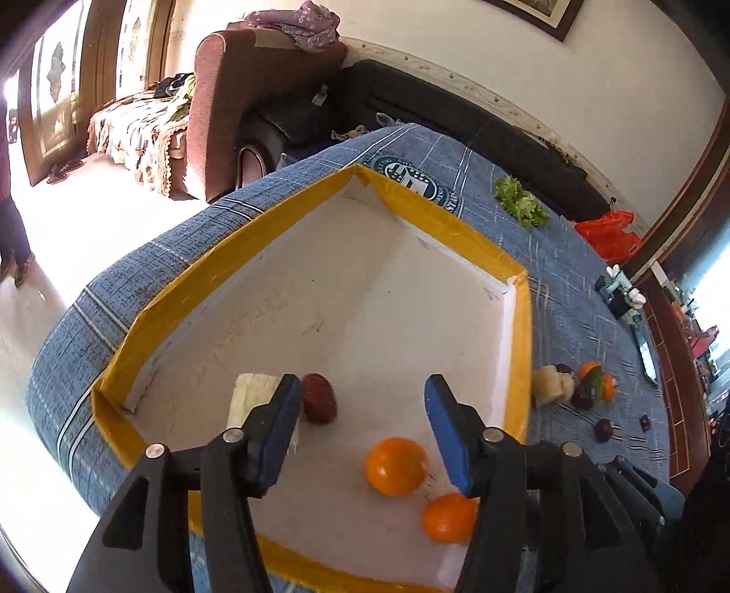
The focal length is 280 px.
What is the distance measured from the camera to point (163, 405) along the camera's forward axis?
124 mm

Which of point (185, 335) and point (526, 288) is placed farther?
point (526, 288)

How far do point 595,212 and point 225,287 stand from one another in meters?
1.822

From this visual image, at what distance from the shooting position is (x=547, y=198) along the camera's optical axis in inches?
47.56

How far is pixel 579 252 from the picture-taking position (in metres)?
0.520

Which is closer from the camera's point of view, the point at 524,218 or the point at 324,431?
the point at 324,431

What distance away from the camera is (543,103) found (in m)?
1.044

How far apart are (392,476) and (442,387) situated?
6.3 cm

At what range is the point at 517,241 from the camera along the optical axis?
393 mm

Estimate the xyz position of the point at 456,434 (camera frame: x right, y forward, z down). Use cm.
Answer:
(2.9, 7.7, 3.9)

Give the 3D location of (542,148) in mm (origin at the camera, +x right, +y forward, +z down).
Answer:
(981, 1126, -869)

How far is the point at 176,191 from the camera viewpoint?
1.204 meters

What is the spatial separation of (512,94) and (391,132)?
1.329 meters

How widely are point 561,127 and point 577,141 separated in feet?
0.428

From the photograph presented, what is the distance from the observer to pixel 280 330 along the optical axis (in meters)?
0.180

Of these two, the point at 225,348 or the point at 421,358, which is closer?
the point at 225,348

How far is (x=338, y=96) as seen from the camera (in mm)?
1242

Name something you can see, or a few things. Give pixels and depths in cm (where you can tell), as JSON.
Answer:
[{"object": "pale banana chunk", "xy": [249, 402]}, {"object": "red date", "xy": [320, 398], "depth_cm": 15.0}]
